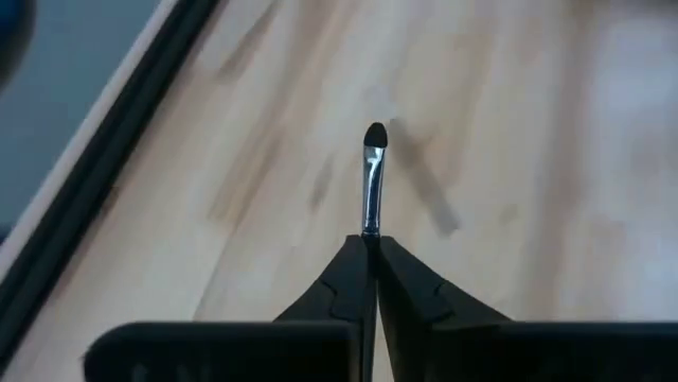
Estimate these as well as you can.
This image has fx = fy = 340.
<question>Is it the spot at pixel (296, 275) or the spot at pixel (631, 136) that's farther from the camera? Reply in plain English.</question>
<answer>Out of the spot at pixel (296, 275) and the spot at pixel (631, 136), the one further from the camera is the spot at pixel (631, 136).</answer>
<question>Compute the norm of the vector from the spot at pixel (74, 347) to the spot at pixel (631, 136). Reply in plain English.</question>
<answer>Going straight from the spot at pixel (74, 347) to the spot at pixel (631, 136) covers 48.2 centimeters.</answer>
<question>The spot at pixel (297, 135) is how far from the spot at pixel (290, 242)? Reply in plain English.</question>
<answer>The distance from the spot at pixel (290, 242) to the spot at pixel (297, 135) is 8.7 centimeters.</answer>
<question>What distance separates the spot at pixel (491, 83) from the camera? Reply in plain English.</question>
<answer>The spot at pixel (491, 83) is at a depth of 31.4 centimeters.</answer>
